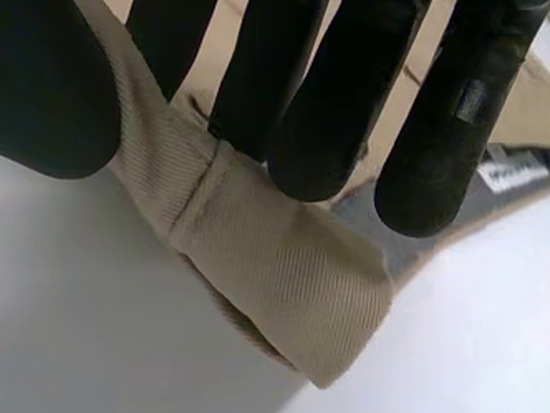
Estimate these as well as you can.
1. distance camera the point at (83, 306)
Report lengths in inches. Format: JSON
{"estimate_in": 6.4}
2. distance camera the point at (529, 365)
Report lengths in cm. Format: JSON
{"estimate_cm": 26.2}
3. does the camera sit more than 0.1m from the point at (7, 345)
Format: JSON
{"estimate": true}
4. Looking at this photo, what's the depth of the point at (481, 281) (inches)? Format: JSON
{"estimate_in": 11.0}
